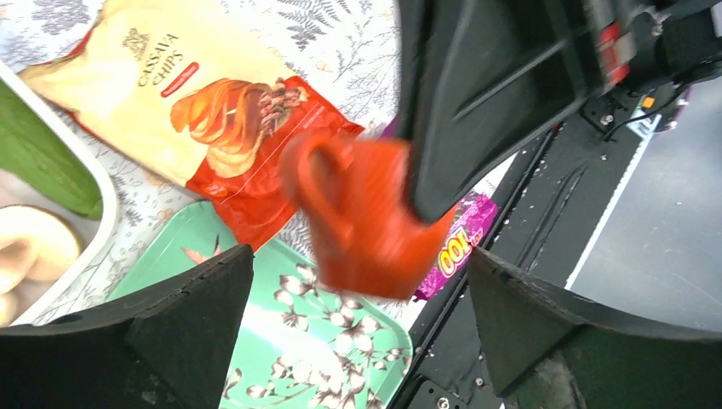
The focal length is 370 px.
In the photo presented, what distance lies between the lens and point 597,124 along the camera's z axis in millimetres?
507

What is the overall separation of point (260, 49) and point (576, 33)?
349 mm

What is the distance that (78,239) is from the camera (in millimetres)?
338

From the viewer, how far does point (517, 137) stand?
0.133 metres

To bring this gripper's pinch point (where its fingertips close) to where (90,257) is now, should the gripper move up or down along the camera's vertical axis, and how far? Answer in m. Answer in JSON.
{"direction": "down", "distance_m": 0.022}

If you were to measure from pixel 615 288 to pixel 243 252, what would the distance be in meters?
0.543

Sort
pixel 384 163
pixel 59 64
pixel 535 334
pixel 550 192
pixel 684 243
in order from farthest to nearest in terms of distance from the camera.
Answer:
pixel 684 243
pixel 550 192
pixel 59 64
pixel 384 163
pixel 535 334

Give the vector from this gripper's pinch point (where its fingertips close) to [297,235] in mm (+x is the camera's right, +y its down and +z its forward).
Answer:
(-72, 12, 268)

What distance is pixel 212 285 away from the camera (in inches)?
4.33

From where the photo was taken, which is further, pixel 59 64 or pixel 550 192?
pixel 550 192

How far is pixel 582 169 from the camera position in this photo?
50.4 cm

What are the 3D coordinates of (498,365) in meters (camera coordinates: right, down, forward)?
(0.043, 0.049, 0.114)

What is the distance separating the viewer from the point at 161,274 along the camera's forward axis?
38.0 cm

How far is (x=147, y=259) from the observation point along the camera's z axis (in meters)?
0.371

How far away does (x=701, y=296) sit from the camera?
0.533 meters

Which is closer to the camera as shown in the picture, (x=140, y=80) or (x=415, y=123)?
(x=415, y=123)

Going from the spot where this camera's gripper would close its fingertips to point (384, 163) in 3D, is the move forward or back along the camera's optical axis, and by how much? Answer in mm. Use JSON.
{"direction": "back", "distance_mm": 29}

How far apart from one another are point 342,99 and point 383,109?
0.169ft

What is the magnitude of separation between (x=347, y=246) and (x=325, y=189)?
20 millimetres

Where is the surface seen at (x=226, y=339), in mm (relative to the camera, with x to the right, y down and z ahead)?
(-45, 43, 121)

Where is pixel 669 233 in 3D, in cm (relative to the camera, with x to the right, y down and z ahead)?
(44.8, 3.7, 52.8)

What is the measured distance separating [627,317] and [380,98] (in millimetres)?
406

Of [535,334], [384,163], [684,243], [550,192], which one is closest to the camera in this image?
[535,334]

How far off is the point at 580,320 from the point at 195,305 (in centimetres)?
9.4

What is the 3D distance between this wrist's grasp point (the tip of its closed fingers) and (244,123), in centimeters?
28.6

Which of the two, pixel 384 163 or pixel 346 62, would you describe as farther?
pixel 346 62

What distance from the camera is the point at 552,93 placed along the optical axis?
138 mm
